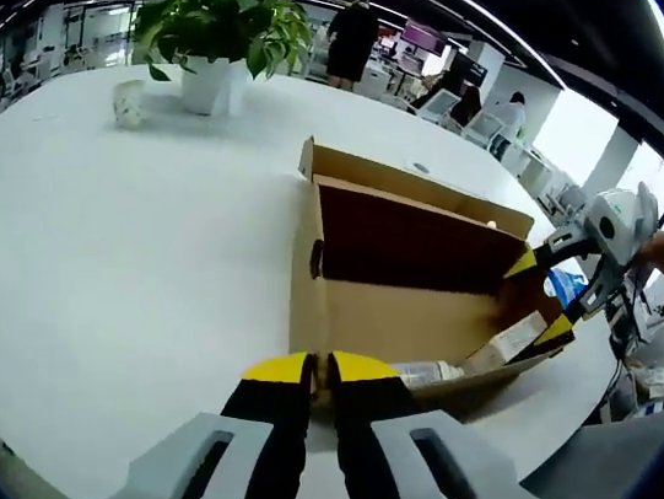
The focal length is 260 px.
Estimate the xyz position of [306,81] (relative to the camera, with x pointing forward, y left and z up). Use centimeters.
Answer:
(85.7, 9.5, 65.1)

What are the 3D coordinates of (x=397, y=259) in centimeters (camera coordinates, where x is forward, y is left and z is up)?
(26.7, -6.8, -1.1)

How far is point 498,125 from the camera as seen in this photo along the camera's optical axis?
2.425 meters

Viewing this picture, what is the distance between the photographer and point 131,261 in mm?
195

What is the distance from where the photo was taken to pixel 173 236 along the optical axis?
23.1 cm

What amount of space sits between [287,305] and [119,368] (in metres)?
0.159

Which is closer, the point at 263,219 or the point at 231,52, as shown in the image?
the point at 263,219

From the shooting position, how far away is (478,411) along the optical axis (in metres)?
0.197

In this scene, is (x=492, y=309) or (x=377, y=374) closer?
(x=377, y=374)

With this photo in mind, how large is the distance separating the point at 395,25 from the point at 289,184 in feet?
21.681

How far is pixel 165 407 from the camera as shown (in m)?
0.132

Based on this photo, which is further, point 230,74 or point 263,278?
point 230,74

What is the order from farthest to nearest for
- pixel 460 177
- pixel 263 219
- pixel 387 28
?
pixel 387 28 → pixel 460 177 → pixel 263 219

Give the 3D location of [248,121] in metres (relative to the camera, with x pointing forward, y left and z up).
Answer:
(0.460, 0.168, 0.259)

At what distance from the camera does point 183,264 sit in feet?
0.704

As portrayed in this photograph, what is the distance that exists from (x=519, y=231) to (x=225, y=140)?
1.577 feet

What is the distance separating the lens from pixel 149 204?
0.246m

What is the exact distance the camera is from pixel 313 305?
0.132 m

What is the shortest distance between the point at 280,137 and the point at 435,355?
0.430 meters

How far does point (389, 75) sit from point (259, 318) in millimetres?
3257

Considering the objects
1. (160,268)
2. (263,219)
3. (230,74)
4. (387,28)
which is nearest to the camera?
(160,268)

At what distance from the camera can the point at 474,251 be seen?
27.1 centimetres

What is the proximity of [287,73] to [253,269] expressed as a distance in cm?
311.1
